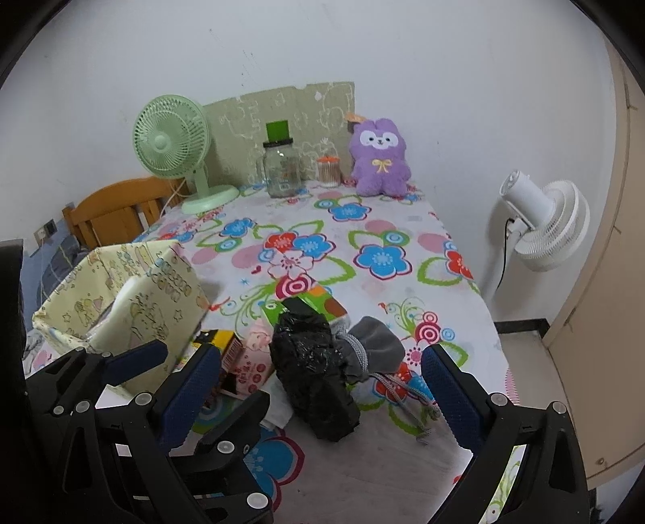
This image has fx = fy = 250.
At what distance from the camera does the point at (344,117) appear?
559 mm
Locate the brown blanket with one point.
no brown blanket in view
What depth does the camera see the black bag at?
158 mm
